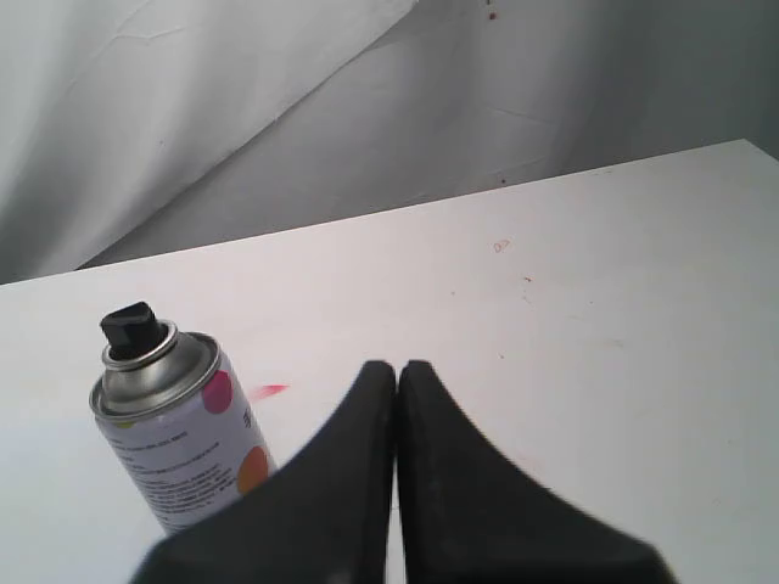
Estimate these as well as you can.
How far across, left or right, is the spray can from the jaws, in inches? 3.4 to the left
From the tips of the fingers, how far forward along the approach axis is the spray can, in inches? Just the number. 4.5
